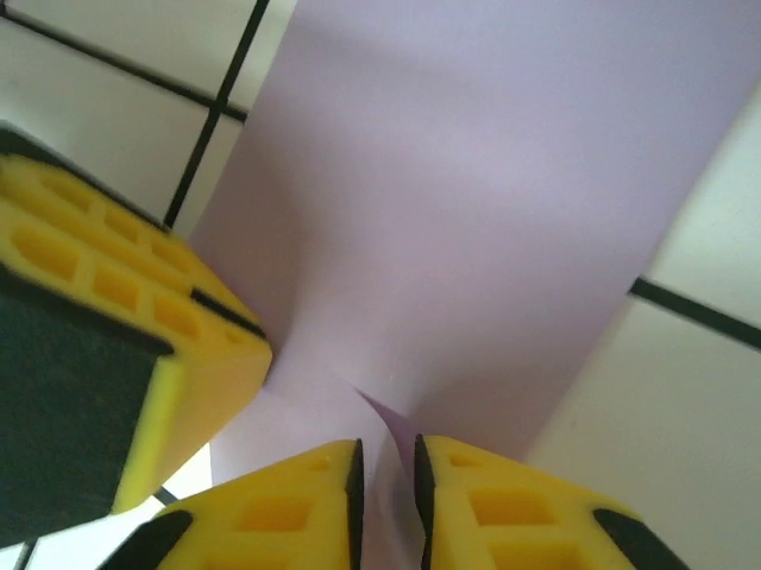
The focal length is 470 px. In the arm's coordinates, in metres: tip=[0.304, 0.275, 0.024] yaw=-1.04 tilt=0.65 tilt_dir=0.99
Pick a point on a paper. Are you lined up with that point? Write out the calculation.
Paper: pixel (456, 178)
Where the gripper would land if it went straight down: (407, 449)
Gap right in the image ≈ 0.013 m
Gap up in the image ≈ 0.060 m
Image right, in the arm's axes = (cos(yaw), sin(yaw)) = (cos(-1.04), sin(-1.04)) = (0.506, -0.862)
Image up, in the arm's axes = (-sin(yaw), cos(yaw)) = (0.862, 0.506)
Move = gap right × image right + gap up × image up = 0.013 × (0.506, -0.862) + 0.060 × (0.862, 0.506) = (0.058, 0.019) m
New position = tip + move = (0.304, 0.275) + (0.058, 0.019) = (0.362, 0.294) m
Length of the move = √(0.058² + 0.019²) = 0.061 m
Lined up (within 0.02 m)? 0.061 ≥ 0.02, so no
